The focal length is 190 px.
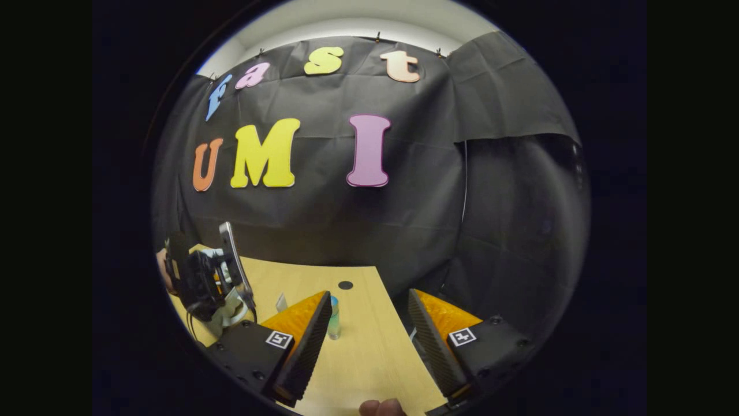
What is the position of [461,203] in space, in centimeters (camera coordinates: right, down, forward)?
(47.1, -12.5, 85.0)

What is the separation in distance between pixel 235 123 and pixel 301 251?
772 millimetres

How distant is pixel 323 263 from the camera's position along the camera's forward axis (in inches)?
31.94

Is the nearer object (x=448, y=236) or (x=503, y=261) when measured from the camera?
(x=503, y=261)

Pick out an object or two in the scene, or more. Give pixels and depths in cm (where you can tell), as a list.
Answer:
- table [370, 352]: 37.4 cm
- bottle [333, 316]

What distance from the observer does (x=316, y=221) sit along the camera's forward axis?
0.76 meters

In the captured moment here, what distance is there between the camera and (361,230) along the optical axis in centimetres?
79.6

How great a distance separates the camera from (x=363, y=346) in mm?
397

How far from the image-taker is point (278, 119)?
0.64m

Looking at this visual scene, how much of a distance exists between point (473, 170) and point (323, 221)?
0.74 m

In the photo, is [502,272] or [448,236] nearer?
[502,272]

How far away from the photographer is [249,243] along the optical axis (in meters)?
0.74

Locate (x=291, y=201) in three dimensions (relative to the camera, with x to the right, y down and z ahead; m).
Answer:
(-0.302, -0.114, 0.726)

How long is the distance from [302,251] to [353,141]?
1.856ft

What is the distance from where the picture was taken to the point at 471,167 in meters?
0.77

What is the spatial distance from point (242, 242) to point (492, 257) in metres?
1.11

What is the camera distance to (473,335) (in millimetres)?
66
